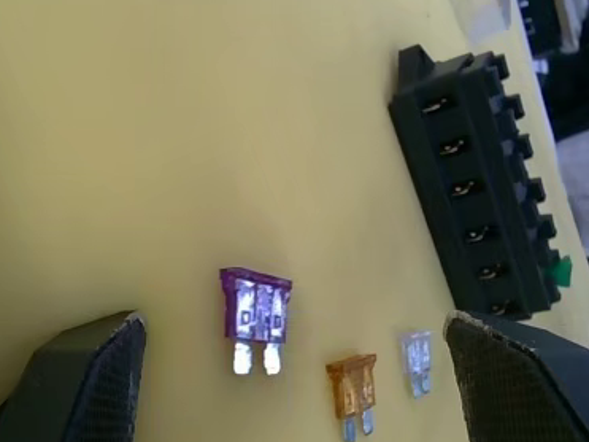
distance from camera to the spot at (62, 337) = 3in
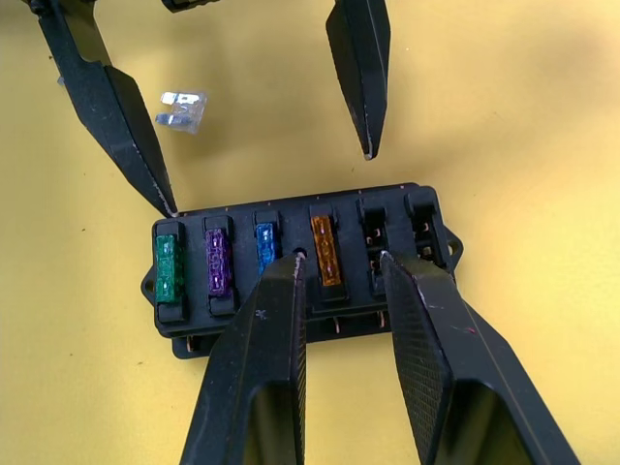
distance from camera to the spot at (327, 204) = 5in
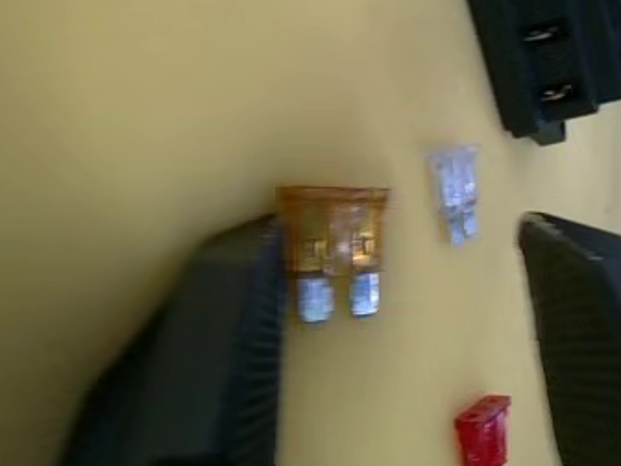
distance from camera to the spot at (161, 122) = 3in
